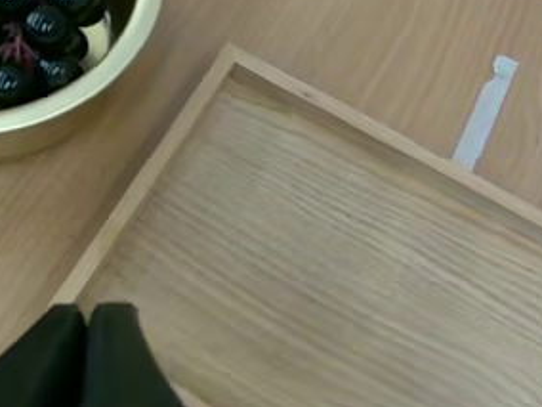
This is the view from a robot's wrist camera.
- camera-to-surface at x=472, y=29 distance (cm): 41.9
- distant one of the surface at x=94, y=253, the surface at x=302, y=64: surface at x=302, y=64
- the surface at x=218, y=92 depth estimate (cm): 36.1
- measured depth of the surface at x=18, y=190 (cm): 33.8
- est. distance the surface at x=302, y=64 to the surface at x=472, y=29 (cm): 10.1
